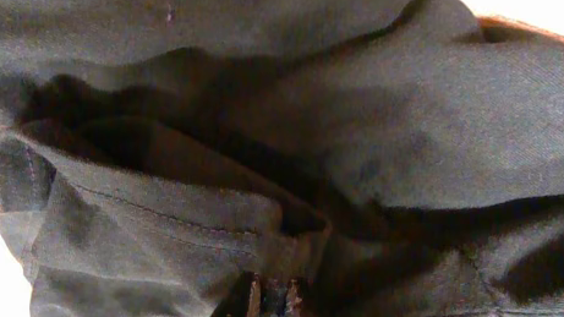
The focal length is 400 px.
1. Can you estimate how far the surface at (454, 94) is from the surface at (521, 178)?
41 mm
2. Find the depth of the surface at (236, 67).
137 mm
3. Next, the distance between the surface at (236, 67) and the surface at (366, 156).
56 mm
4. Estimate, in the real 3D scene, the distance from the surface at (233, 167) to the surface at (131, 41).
56 mm
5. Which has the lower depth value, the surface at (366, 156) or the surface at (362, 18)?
the surface at (362, 18)
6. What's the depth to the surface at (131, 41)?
134 mm
